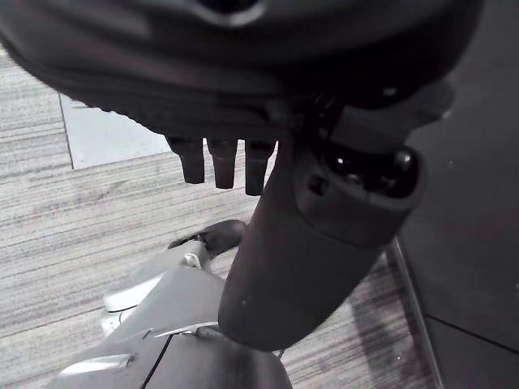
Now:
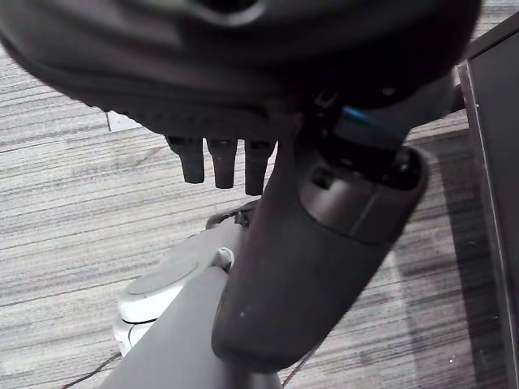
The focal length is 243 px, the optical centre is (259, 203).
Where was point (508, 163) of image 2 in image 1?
out of view
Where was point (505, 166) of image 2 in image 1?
out of view
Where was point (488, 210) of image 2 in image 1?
out of view
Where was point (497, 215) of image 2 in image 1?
out of view
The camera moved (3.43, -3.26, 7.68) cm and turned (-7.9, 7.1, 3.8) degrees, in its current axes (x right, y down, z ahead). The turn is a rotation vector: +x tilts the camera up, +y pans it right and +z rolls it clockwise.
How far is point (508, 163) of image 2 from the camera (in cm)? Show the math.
In image 1: out of view, so can't triangulate
Depth: about 55.2 cm
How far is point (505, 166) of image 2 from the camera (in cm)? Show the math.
In image 1: out of view, so can't triangulate
Depth: about 55.2 cm
